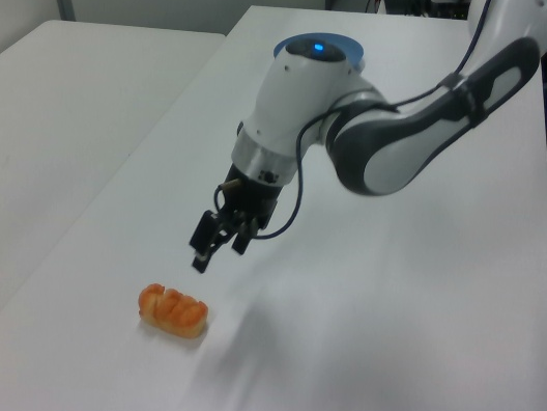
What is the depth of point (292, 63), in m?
0.723
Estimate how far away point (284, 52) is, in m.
0.736
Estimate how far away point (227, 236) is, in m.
0.849
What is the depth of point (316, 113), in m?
0.747
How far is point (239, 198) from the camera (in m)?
0.820
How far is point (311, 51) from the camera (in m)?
0.720
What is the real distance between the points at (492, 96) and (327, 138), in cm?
18.8
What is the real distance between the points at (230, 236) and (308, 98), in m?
0.226
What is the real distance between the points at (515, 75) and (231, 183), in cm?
35.6
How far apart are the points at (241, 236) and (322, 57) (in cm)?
32.4
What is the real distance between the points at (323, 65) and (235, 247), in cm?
34.2
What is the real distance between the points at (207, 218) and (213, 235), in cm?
2.3
